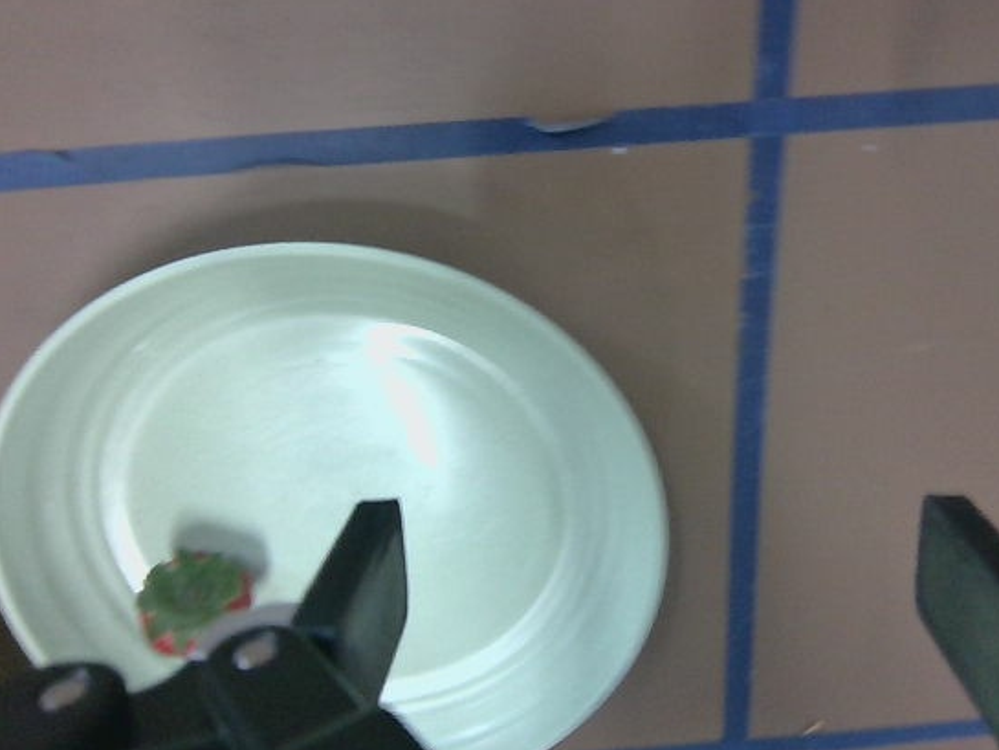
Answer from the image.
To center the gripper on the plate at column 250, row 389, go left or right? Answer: Left.
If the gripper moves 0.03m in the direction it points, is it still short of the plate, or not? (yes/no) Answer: Yes.
